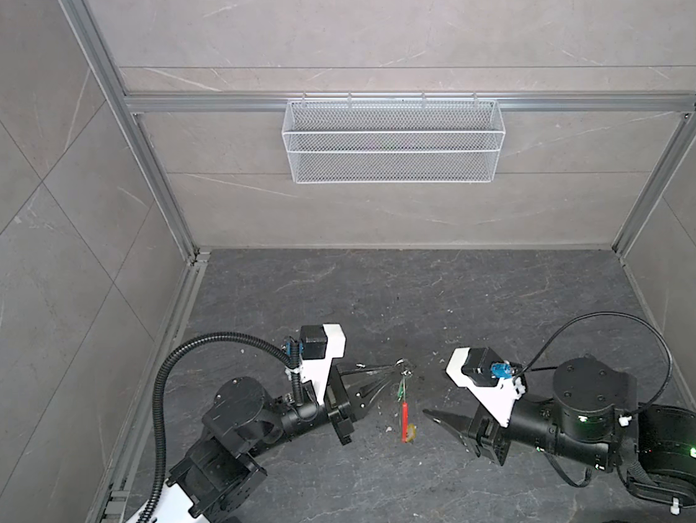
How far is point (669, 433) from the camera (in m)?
0.420
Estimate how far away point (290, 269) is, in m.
1.187
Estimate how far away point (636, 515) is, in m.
0.818
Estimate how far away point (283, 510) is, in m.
0.820
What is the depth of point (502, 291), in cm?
114.3
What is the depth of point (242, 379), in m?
0.497
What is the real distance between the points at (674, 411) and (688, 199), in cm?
76.4
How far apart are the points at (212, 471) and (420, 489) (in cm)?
45.1
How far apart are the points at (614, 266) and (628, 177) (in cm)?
23.7
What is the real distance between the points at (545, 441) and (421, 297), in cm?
67.9
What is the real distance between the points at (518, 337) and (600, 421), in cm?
67.4
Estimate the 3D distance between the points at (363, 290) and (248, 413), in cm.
68.6
